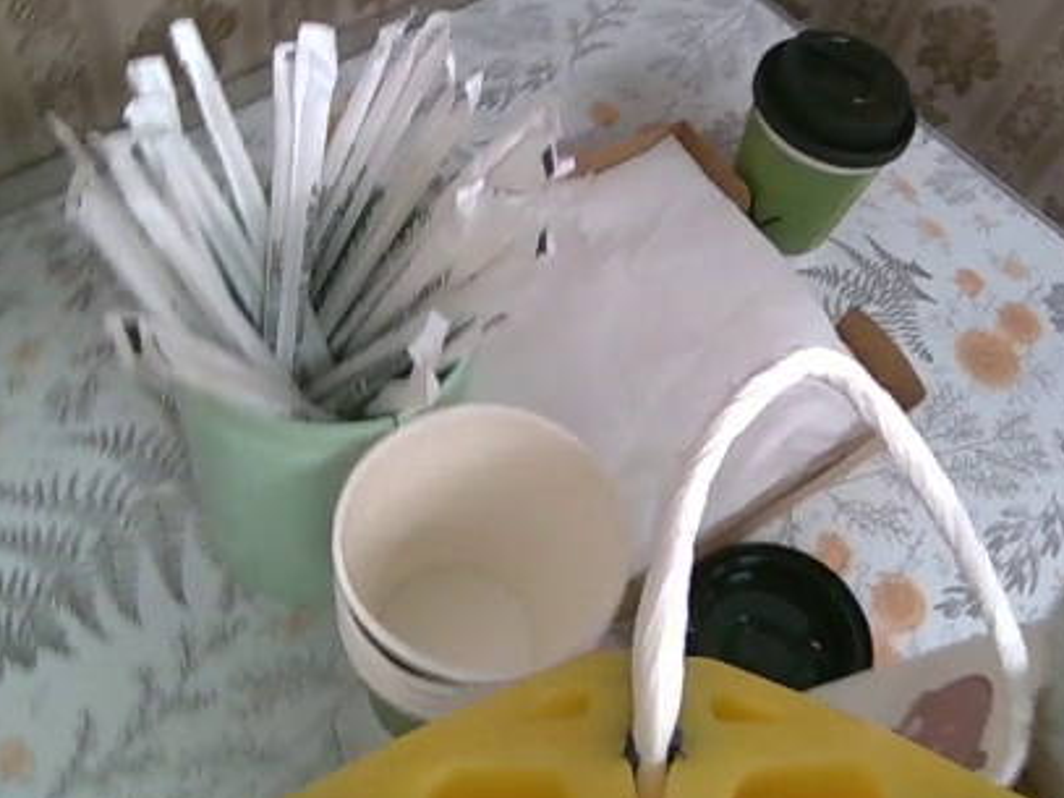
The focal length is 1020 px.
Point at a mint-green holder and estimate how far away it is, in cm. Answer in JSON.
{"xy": [267, 474], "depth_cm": 33.4}
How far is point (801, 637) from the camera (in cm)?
45.8
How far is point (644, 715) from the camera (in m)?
0.075
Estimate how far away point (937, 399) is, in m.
0.578
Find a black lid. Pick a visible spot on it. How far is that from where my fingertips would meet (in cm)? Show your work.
Where the fingertips would meet: at (648, 706), depth ≈ 9.4 cm
Black lid: at (832, 95), depth ≈ 51.7 cm
Ahead = object depth - fingertip depth = 51.7 - 9.4 = 42.3 cm
Right of the fingertips ≈ 10.2 cm
Down from the fingertips ≈ -15.5 cm
Total distance = √(ahead² + right² + down²) = √(42.3² + 10.2² + (-15.5)²) = 46.2 cm
